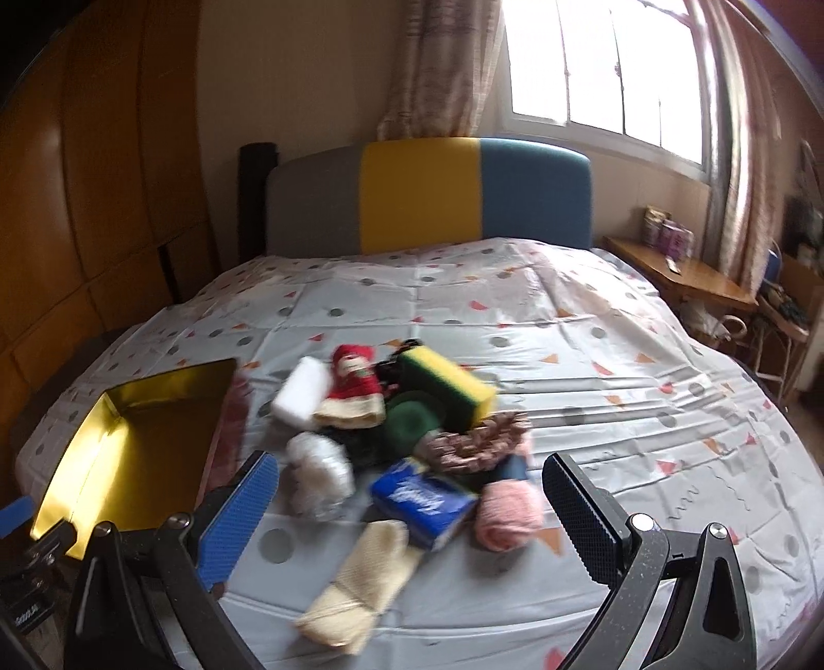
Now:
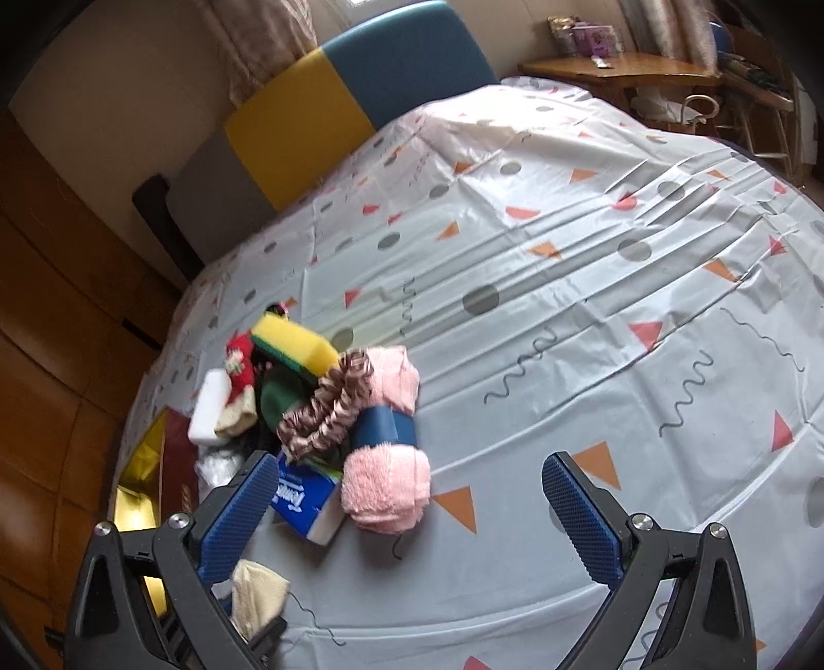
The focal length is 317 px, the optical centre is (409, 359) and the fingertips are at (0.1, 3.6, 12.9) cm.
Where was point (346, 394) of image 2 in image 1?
[511, 438]
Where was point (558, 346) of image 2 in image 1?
[616, 460]
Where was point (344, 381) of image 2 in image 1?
[508, 429]
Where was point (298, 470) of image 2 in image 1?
[429, 482]
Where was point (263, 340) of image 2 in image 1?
[428, 367]
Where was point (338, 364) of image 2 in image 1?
[500, 415]
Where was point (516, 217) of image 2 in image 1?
[598, 370]
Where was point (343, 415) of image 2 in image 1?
[503, 451]
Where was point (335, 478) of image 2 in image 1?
[472, 495]
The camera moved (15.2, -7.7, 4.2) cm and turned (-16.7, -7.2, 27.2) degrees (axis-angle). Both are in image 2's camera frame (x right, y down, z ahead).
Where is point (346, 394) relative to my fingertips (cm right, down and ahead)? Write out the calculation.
Same point in image 1: (511, 438)
Lens distortion: small
With the camera's turn undone = (511, 438) rotated by (16.7, 7.2, -27.2) degrees = (559, 282)
Disparity in x = 559 - 346 = 213 px
Pixels from centre = 559 - 409 = 150 px
Depth = (focal length * move right - pixels from centre * move ahead) / disparity = (317 * 15.2 - 150 * 4.2) / 213 = (4818.4 - 630) / 213 = 4188.4 / 213 = 19.7 cm
Right of the camera = (x - centre x) * depth / focal length = (346 - 409) * 19.7 / 317 = -3.9 cm
Down from the camera = (y - centre y) * depth / focal length = (394 - 359) * 19.7 / 317 = 2.2 cm
Offset = (right, down, depth) - fingertips = (-3.9, 2.2, 19.7) - (0.1, 3.6, 12.9) = (-4.0, -1.4, 6.8) cm
Between the fingers? no
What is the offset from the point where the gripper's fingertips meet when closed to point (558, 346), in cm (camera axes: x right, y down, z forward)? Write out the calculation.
Same point in image 1: (616, 460)
Lens distortion: too large to triangulate
Estimated depth: about 19.6 cm
Right of the camera: about 10.0 cm
Down from the camera: about -0.9 cm
Offset = (right, down, depth) - fingertips = (10.0, -0.9, 19.6) - (0.1, 3.6, 12.9) = (9.9, -4.5, 6.7) cm
Between the fingers? no
